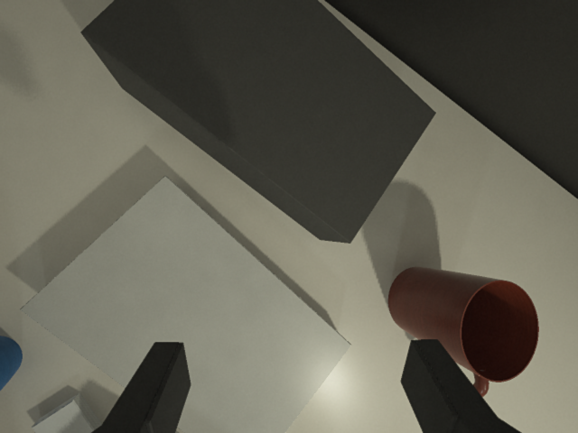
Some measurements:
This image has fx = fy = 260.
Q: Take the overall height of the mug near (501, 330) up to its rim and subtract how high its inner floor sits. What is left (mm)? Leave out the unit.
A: 90
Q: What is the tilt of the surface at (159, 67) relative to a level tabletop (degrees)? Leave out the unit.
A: 0
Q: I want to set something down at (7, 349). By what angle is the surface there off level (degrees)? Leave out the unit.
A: 77
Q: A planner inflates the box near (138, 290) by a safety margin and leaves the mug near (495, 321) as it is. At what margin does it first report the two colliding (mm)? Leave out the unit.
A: 62
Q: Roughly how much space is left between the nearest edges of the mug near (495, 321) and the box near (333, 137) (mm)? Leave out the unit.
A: 95
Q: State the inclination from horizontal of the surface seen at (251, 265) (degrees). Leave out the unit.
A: 0
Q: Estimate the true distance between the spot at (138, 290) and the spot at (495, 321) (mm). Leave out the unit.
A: 317
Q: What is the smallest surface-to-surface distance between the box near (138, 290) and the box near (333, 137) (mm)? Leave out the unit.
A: 40
